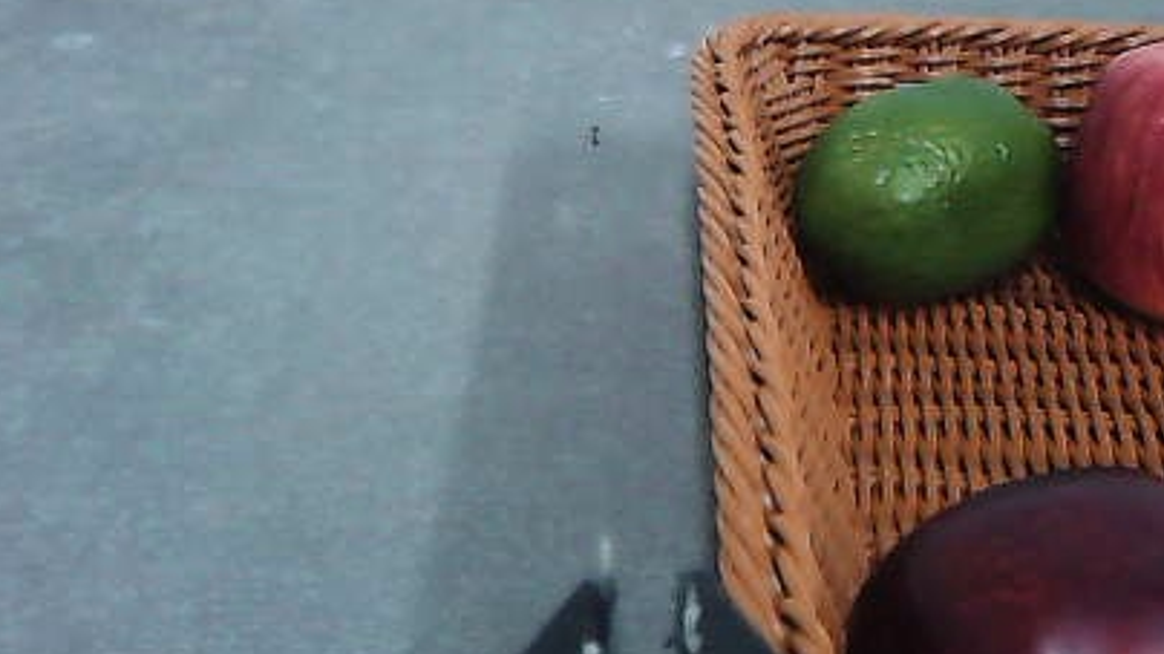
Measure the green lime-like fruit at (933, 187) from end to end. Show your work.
Real span ≈ 7.2 cm
Opposite edges: (798, 222), (1055, 157)
Span in pixels = sqrt((1055 - 798)^2 + (222 - 157)^2) = 265 px
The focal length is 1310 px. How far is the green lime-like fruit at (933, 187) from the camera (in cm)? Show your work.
Distance = focal length * real span / span in pixels = 1310 * 7.2 / 265 = 35.6 cm
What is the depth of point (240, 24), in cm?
54.8
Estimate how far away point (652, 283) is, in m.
0.390
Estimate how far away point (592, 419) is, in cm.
33.5
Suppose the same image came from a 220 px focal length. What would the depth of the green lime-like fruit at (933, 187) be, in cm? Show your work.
Distance = focal length * real span / span in pixels = 220 * 7.2 / 265 = 6.0 cm
